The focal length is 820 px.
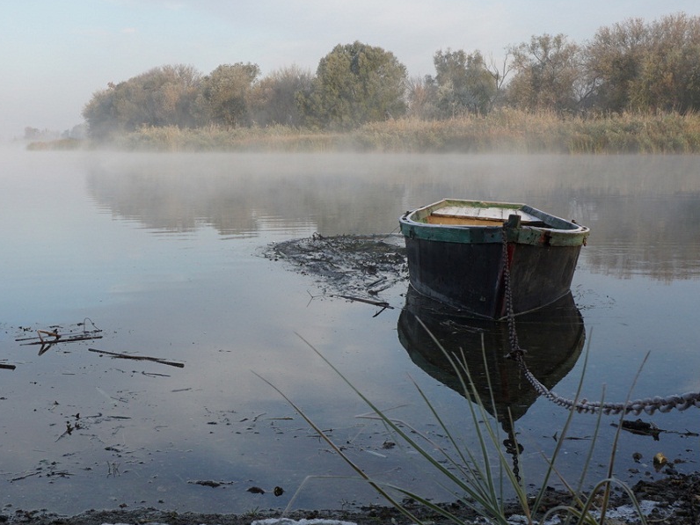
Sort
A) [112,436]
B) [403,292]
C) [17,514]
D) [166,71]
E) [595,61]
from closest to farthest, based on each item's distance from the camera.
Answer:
[17,514] → [112,436] → [403,292] → [595,61] → [166,71]

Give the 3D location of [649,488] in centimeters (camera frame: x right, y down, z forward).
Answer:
(167, 126, 439)

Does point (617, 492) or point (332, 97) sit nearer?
point (617, 492)

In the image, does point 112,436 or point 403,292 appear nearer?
point 112,436

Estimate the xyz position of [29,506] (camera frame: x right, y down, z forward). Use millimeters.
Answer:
(-1696, 1302, 4510)

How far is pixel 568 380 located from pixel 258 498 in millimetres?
3251

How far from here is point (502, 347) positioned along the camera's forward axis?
7.64 metres

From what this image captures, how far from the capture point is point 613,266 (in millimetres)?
12229

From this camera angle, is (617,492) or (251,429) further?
(251,429)

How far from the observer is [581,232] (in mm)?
9004

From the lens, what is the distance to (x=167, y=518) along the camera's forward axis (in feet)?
13.7

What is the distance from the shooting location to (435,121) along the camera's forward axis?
1742 inches

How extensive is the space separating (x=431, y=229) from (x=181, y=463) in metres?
4.56

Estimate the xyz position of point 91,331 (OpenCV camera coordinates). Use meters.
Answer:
(-2.60, 0.71, 8.65)

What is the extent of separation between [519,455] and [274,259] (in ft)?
29.6

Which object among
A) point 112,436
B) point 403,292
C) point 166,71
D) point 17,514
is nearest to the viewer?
point 17,514

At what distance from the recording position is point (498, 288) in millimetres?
8280

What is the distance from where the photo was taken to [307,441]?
540 centimetres

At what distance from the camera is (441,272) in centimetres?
900

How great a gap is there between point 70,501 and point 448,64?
52.1 m

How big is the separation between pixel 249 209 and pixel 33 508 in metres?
17.9

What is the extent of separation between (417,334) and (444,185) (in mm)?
19567

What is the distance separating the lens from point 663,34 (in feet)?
133
